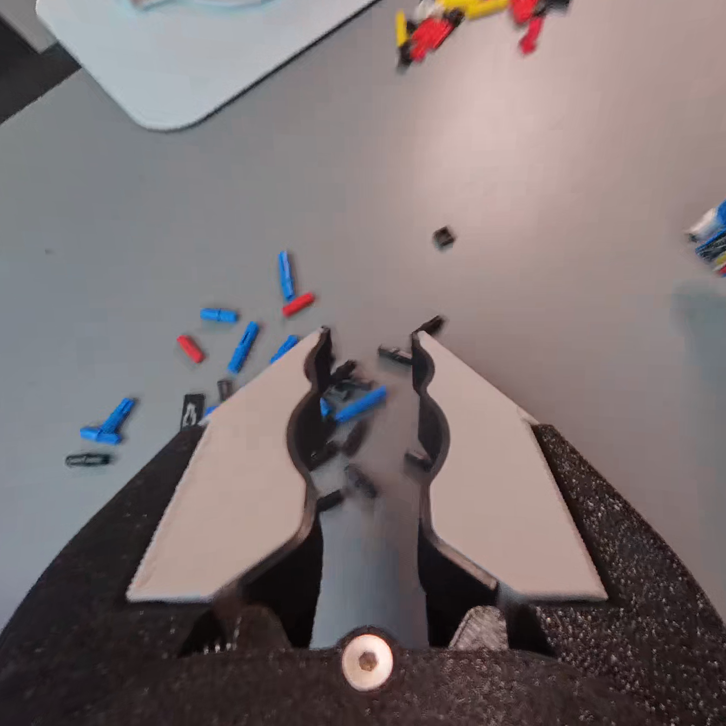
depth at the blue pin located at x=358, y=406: 0.180 m
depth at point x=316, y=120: 0.242 m
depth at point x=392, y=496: 0.170 m
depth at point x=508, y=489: 0.078 m
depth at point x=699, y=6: 0.240 m
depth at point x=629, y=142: 0.215 m
